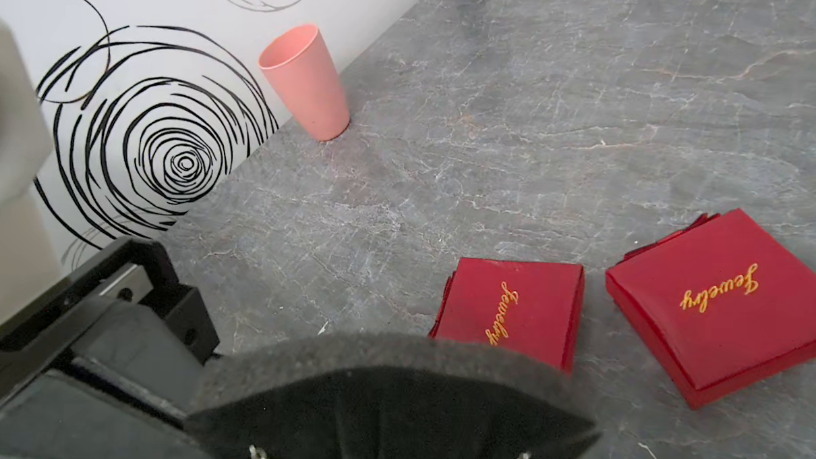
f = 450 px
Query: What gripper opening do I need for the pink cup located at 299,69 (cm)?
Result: 7 centimetres
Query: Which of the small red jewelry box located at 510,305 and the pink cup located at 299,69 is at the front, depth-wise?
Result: The small red jewelry box
